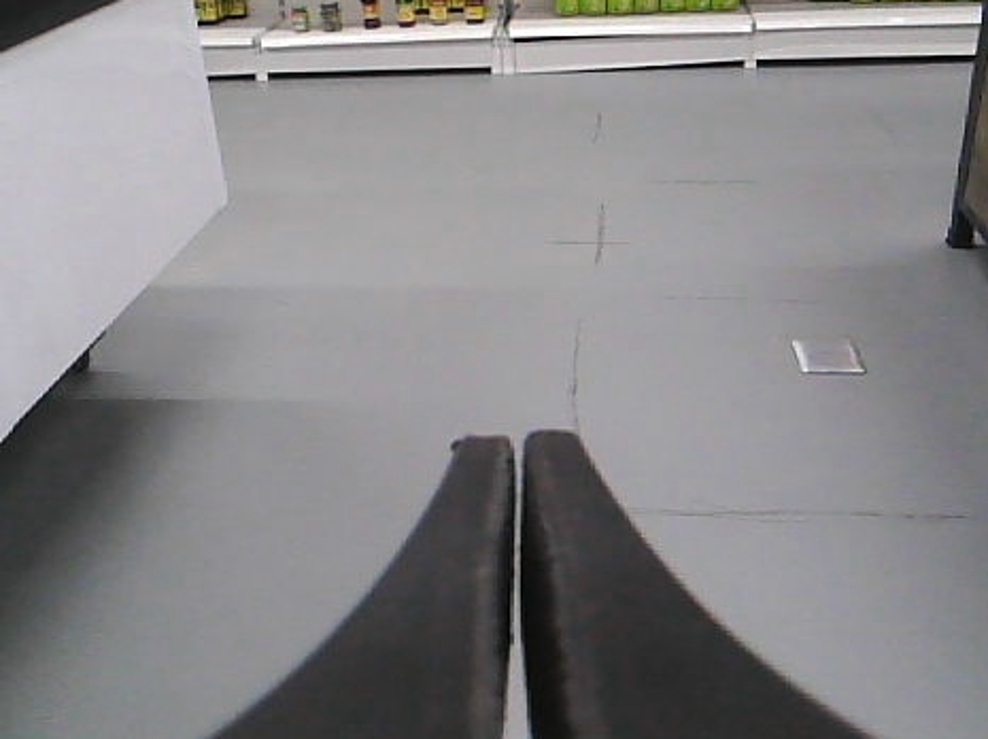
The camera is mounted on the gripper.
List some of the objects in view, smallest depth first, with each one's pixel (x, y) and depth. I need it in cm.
- white shelf: [685, 24]; 387.4 cm
- white shelf: [804, 15]; 388.4 cm
- white shelf: [277, 39]; 406.8 cm

